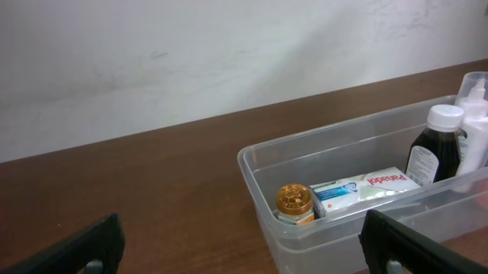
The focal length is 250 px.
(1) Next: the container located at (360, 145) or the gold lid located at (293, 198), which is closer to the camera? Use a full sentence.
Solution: Of the container located at (360, 145) and the gold lid located at (293, 198), nearest the camera position is the gold lid.
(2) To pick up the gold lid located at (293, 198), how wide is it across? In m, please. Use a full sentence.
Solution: The width across the gold lid located at (293, 198) works out to 0.038 m.
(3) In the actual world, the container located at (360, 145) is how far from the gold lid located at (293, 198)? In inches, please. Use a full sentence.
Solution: The Euclidean distance from the container located at (360, 145) to the gold lid located at (293, 198) measures 4.9 in.
